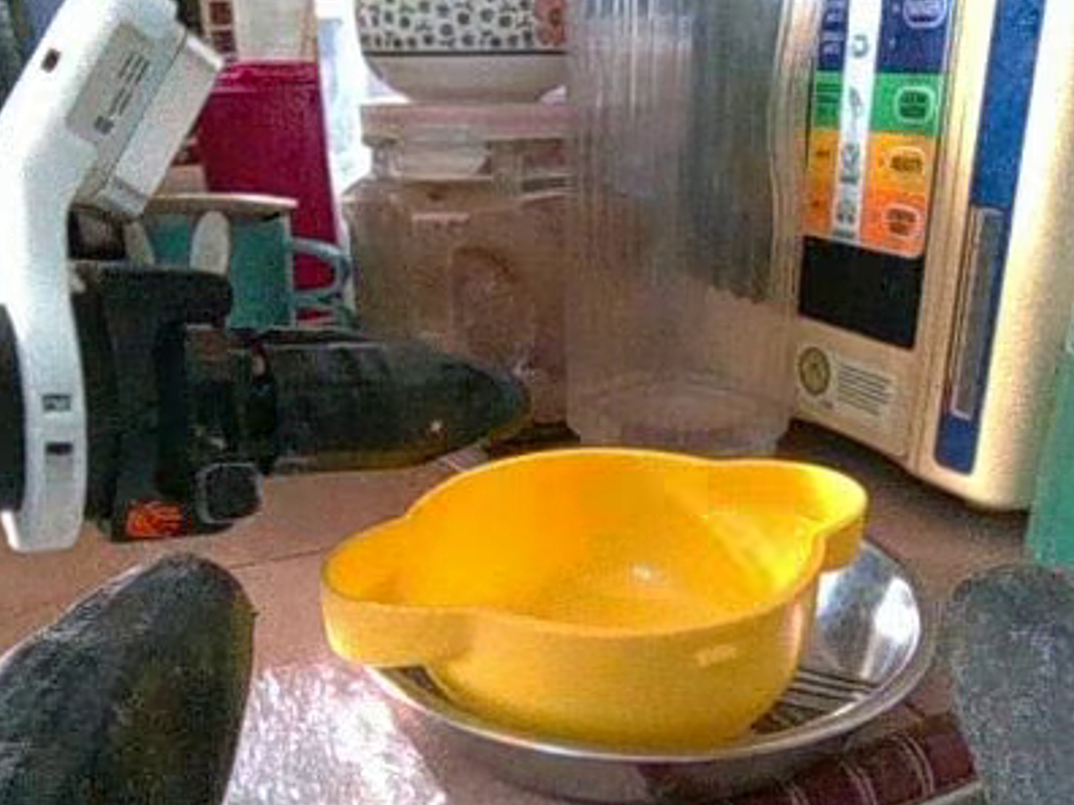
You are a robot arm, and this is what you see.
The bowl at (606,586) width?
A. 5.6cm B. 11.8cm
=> B
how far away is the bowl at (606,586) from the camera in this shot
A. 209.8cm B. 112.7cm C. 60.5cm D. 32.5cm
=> D
